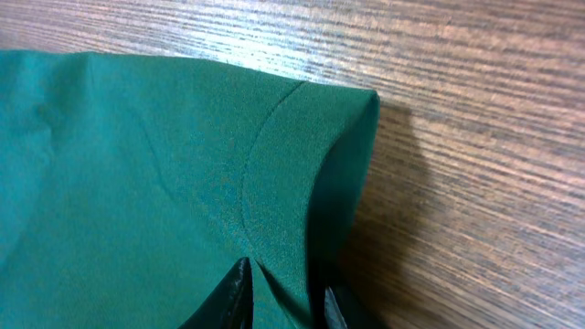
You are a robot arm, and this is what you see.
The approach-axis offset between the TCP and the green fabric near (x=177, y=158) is forty-two millimetres.
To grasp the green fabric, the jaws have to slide left.
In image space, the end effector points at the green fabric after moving up.
